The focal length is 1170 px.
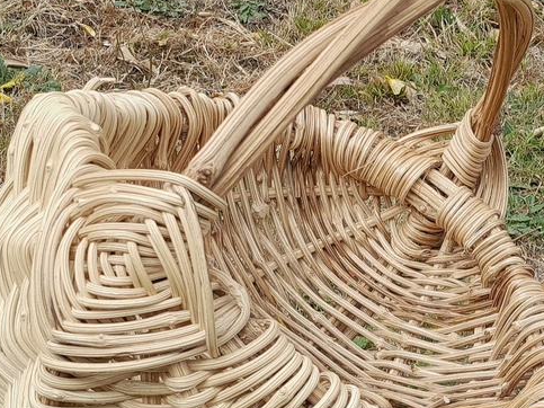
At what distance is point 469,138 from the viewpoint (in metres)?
1.59

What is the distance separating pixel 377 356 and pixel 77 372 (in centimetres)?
65

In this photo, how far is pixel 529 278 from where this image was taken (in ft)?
4.81

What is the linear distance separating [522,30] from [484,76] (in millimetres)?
1325

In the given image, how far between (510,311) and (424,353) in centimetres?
18

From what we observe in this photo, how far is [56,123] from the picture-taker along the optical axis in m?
1.16

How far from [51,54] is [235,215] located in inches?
52.3

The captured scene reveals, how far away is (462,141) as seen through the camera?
1.61 meters

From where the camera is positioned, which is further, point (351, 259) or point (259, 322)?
point (351, 259)

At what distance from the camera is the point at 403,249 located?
1640 millimetres

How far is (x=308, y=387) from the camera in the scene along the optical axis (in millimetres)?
966

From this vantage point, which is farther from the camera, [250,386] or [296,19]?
[296,19]

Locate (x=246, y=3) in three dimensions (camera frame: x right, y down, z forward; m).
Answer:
(-0.06, -0.50, 2.98)

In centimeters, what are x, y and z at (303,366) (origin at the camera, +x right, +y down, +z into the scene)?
(3, 14, 98)

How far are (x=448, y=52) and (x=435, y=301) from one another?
1416 millimetres

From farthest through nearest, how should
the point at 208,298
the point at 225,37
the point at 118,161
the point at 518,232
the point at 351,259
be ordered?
1. the point at 225,37
2. the point at 518,232
3. the point at 351,259
4. the point at 118,161
5. the point at 208,298

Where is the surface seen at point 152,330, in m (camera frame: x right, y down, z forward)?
(-0.09, 0.10, 0.96)

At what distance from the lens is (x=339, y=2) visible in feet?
9.93

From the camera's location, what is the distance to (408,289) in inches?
63.1

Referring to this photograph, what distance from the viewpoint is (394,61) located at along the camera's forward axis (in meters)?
2.83

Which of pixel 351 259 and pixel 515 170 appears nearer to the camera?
pixel 351 259

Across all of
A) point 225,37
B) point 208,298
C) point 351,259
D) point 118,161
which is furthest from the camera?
point 225,37

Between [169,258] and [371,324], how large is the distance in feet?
2.12
